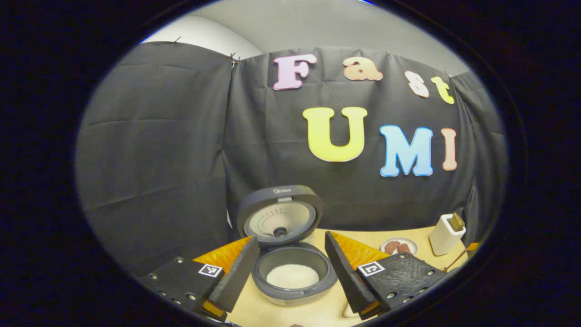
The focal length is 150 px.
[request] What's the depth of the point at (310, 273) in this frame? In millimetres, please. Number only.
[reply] 383
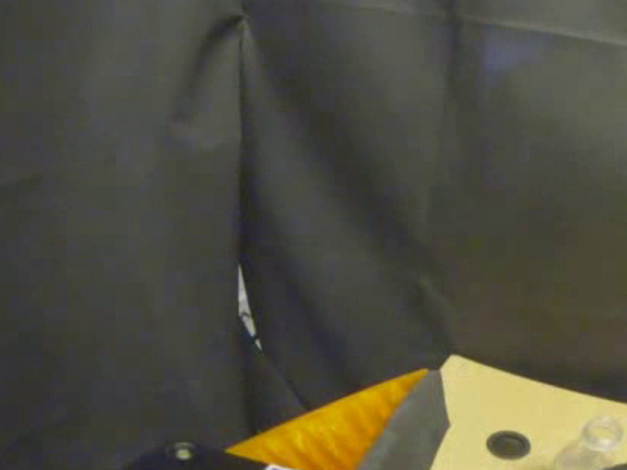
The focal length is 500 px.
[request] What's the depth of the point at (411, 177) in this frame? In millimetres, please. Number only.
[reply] 634
